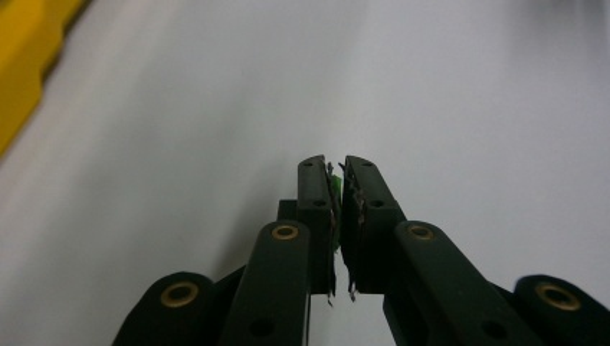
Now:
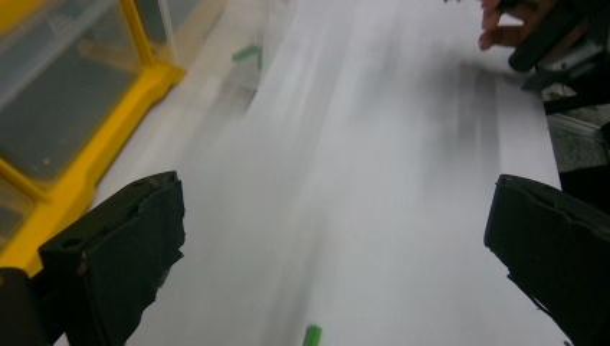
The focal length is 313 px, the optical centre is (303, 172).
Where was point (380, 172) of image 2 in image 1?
[453, 39]
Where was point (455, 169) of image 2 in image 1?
[548, 40]
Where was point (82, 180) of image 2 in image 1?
[39, 9]
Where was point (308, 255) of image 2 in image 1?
[366, 134]
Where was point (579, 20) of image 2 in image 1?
out of view
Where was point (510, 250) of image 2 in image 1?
on the gripper
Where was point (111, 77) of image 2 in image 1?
out of view
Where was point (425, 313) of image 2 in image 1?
[520, 209]
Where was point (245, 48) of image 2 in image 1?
out of view
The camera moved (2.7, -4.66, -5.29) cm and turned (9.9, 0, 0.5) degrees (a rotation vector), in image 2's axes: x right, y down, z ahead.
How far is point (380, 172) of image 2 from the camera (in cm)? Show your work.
Match in image 1: (453, 39)
Lens distortion: small
Corrected for the turn = (453, 39) rotated by (-9.9, 0, -0.5) degrees = (444, 98)
Parallax in y = 98 - 172 = -74 px
Pixels from centre = 98 - 172 = -74 px
Depth = (focal length * move down - pixels from centre * move ahead) / parallax = (313 * (-4.66) - (-74) * (-5.29)) / (-74) = (-1458.58 - 391.46) / (-74) = -1850.04 / (-74) = 25.0 cm
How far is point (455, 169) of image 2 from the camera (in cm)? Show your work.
Match in image 1: (548, 40)
Lens distortion: small
Corrected for the turn = (548, 40) rotated by (-9.9, 0, -0.5) degrees = (534, 98)
Parallax in x = 534 - 455 = 79 px
Pixels from centre = 534 - 303 = 231 px
Depth = (focal length * move right - pixels from centre * move ahead) / parallax = (313 * 2.7 - 231 * (-5.29)) / 79 = (845.1 - (-1221.99)) / 79 = 2067.09 / 79 = 26.2 cm
